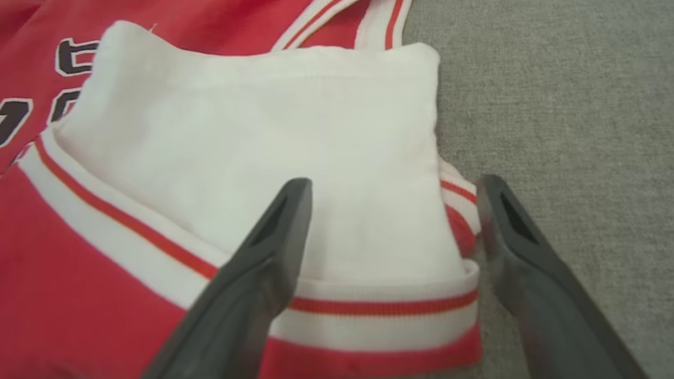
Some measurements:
In camera coordinates, point <494, 87> has a depth of 0.14 m.
The camera sees point <639, 8> at a depth of 0.15 m.
In this image, the depth of point <660, 68> is roughly 0.13 m.
The camera sees point <109, 8> at a depth of 0.24 m.
From the viewpoint of this photo, point <337, 130> is 0.15 m away.
